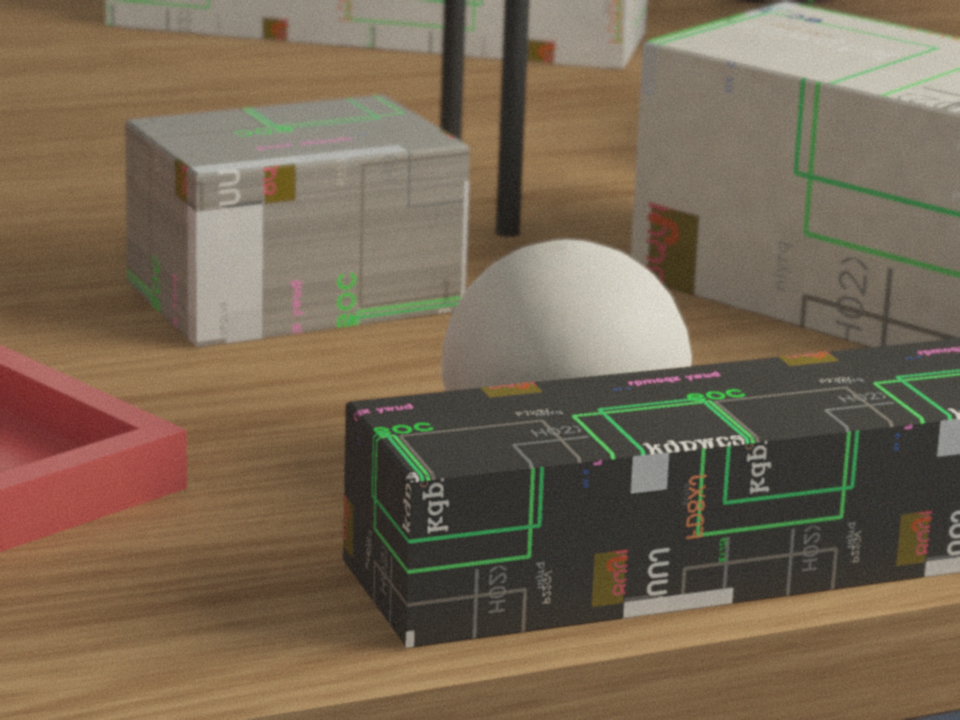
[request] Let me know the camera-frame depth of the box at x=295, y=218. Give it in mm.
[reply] Roughly 688 millimeters.
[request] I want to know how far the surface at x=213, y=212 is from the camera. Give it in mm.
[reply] Estimated at 677 millimeters.
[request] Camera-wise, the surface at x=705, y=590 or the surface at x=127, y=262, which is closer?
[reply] It's the surface at x=705, y=590.
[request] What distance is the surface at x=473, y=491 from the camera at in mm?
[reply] 527 millimeters or so.
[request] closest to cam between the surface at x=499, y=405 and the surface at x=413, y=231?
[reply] The surface at x=499, y=405 is in front.
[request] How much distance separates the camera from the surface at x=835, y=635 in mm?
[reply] Approximately 559 millimeters.
